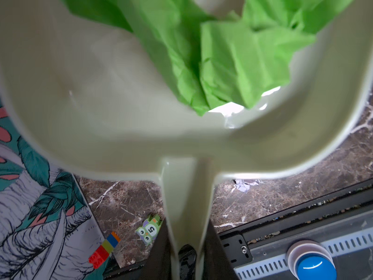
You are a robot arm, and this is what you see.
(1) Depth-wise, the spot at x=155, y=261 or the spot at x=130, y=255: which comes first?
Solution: spot at x=155, y=261
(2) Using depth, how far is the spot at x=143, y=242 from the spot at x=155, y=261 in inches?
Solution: 17.2
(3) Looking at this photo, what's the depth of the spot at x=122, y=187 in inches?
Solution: 16.7
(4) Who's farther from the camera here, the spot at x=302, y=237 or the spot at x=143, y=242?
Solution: spot at x=143, y=242
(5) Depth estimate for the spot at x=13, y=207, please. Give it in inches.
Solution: 13.9
